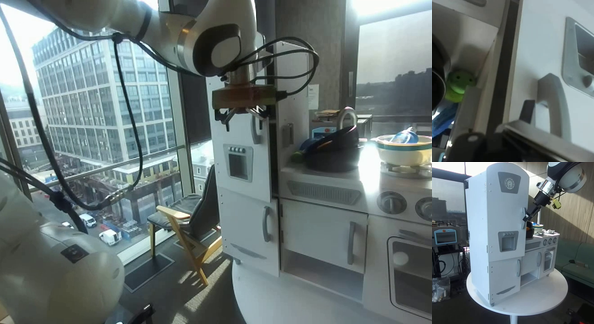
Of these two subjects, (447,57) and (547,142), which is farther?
(447,57)

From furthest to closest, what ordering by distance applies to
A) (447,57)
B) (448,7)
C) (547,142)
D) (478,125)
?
(447,57)
(448,7)
(478,125)
(547,142)

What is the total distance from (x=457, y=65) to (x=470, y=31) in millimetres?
76

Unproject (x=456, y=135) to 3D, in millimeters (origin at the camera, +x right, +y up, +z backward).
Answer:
(-56, -55, -249)

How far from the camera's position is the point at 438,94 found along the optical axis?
362mm

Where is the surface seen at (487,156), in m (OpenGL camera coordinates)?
(-0.012, -0.036, -0.115)

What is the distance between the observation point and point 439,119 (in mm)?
413

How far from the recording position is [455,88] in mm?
359

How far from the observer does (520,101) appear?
0.195 m

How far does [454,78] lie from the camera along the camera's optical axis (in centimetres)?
35.9

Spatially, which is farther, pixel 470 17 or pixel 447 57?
pixel 447 57

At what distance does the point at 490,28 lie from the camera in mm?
300

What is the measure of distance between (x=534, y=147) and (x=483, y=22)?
0.738 ft

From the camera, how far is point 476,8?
0.303 metres

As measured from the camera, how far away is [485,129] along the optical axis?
22.9 centimetres

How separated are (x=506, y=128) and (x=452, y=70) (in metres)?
0.272

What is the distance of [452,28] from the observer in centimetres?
30.8

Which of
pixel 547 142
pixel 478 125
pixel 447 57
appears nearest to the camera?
pixel 547 142

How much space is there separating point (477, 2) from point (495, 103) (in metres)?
0.143

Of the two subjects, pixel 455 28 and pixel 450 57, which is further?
pixel 450 57

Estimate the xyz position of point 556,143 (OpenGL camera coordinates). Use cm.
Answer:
(1.9, -2.7, -9.6)

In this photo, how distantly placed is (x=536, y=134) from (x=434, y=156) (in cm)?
184.4
